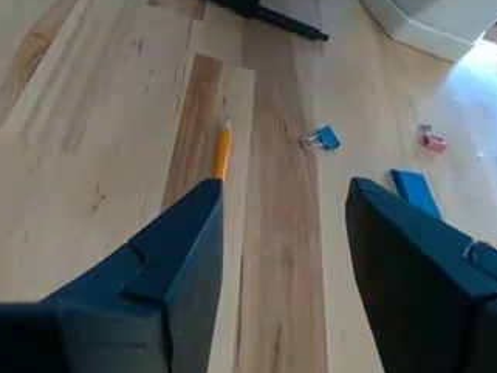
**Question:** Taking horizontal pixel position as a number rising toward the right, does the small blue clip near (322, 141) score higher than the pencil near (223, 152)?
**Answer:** yes

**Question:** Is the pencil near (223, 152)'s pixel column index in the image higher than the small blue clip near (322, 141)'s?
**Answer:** no

